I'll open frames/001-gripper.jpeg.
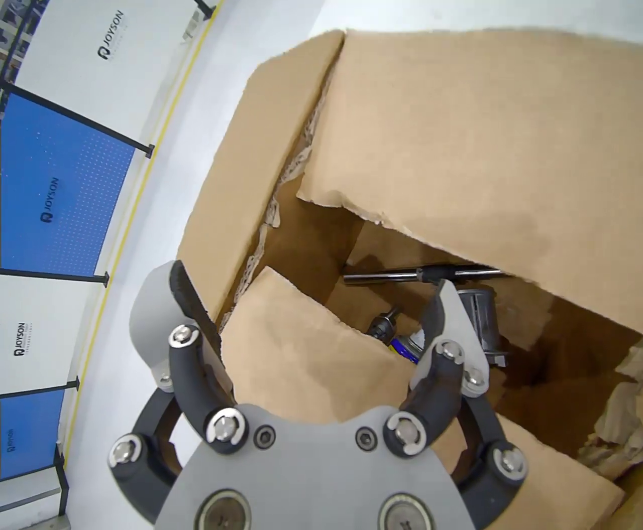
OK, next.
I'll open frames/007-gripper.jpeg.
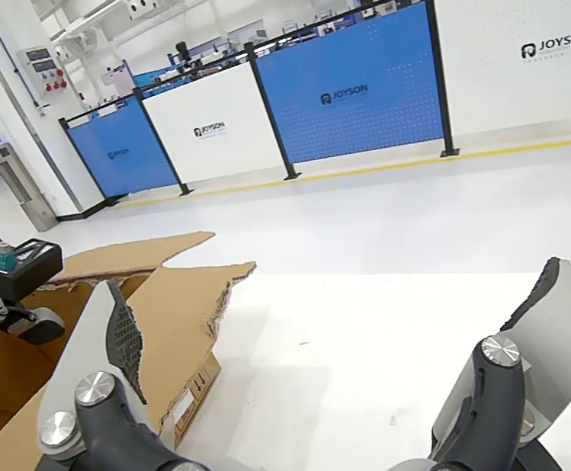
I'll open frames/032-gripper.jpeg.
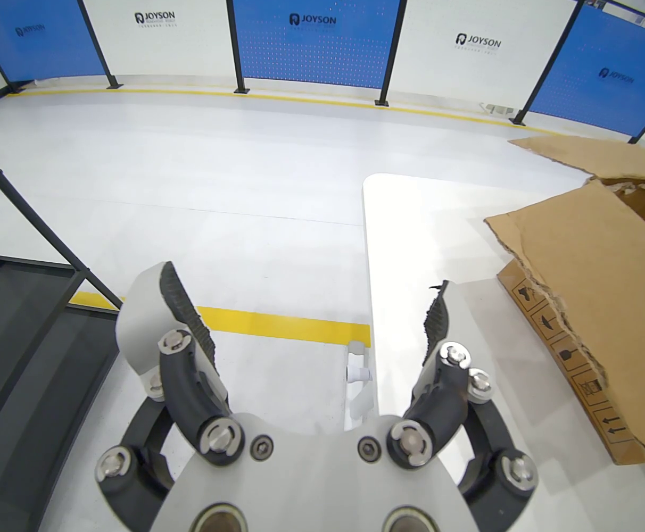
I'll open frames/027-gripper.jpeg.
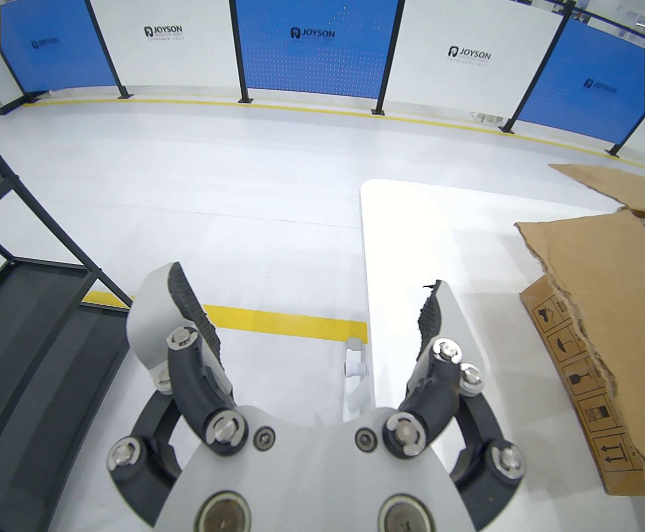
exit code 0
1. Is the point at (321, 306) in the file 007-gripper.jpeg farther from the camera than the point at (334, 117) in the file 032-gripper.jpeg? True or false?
False.
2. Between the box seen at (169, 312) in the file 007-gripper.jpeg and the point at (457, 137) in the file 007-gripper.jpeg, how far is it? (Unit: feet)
8.9ft.
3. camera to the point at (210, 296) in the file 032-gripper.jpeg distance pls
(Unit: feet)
3.5ft.
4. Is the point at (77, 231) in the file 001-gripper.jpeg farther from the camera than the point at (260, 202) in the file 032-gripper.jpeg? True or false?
True.
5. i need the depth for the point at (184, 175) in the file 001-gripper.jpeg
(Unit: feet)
6.0ft.
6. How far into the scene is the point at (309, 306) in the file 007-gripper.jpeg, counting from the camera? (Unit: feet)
1.7ft.
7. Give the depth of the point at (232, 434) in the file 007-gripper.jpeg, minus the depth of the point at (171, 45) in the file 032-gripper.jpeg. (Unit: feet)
-5.8ft.
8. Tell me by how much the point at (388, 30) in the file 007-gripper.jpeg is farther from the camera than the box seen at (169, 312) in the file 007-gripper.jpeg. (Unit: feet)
7.0ft.
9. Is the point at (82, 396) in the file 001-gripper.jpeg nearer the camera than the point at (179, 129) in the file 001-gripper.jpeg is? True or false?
False.
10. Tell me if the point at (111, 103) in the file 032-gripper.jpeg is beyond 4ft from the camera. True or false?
True.
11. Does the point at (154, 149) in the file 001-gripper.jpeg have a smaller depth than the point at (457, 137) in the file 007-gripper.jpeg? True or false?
True.
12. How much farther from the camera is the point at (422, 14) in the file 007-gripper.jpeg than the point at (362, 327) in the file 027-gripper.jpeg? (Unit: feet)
4.2ft.
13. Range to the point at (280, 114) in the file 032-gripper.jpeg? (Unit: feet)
7.1ft.
